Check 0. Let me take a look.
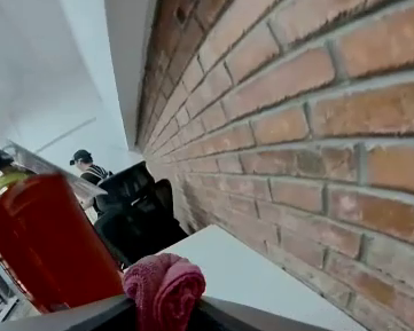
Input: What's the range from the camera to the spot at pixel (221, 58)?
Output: ~0.319 metres
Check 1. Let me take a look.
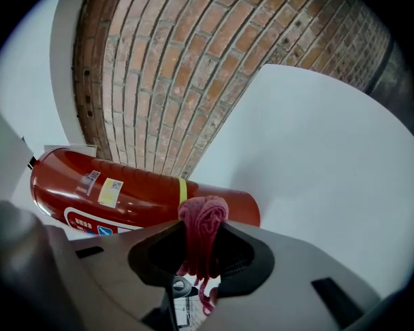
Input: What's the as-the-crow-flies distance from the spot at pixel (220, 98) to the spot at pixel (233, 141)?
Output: ~0.176 metres
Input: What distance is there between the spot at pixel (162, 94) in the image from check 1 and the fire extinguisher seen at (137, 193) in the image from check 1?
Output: ~0.370 metres
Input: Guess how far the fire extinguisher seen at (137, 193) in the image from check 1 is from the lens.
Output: ~0.118 metres
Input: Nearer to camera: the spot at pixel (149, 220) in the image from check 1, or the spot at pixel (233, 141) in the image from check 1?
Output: The spot at pixel (149, 220) in the image from check 1
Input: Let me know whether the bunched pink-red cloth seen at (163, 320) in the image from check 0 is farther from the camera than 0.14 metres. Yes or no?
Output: No
